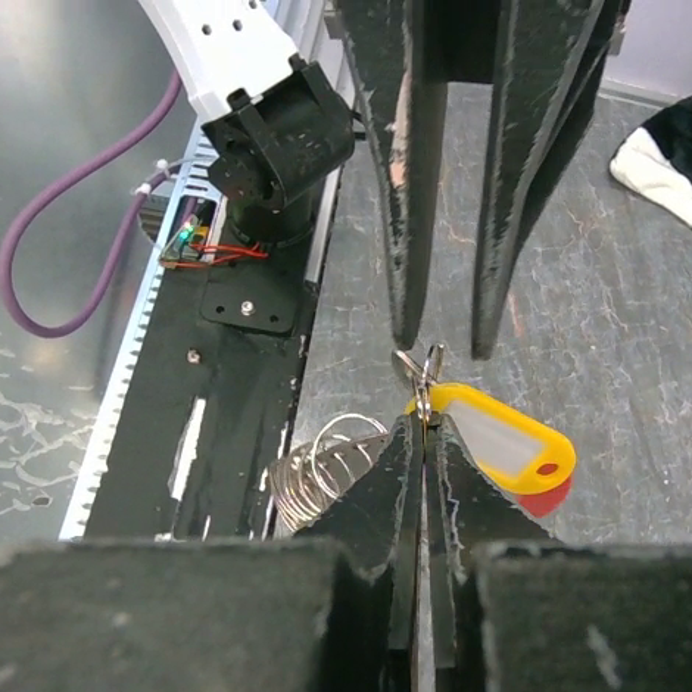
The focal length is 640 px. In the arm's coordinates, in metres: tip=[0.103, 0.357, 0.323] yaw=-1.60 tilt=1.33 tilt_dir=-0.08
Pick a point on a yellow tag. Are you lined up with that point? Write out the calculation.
Yellow tag: at (520, 449)
Going straight down, the gripper lands at: (338, 571)
Offset right in the picture ≈ 0.026 m
Offset up in the picture ≈ -0.001 m
Picture right, in the arm's axes = (cos(yaw), sin(yaw)) = (cos(-1.60), sin(-1.60)) = (-0.029, -1.000)
Picture up, in the arm's axes = (-sin(yaw), cos(yaw)) = (1.000, -0.029)
Move = offset right * picture right + offset up * picture up = 0.026 * (-0.029, -1.000) + (-0.001) * (1.000, -0.029) = (-0.002, -0.026) m
Goal = tip + move = (0.103, 0.357) + (-0.002, -0.026) = (0.101, 0.331) m
Distance to move = sqrt((-0.002)^2 + (-0.026)^2) = 0.026 m
Lined up (within 0.02 m)? 0.026 >= 0.02, so no
